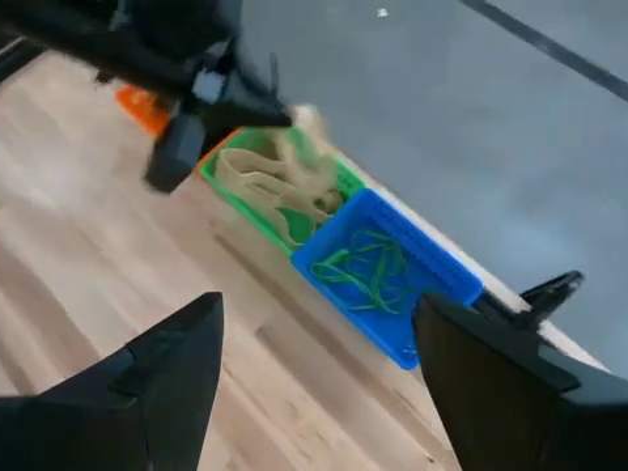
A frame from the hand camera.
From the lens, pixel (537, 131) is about 5.0 ft away.
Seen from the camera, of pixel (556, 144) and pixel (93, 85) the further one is pixel (556, 144).
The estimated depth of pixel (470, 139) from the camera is 5.0 ft.
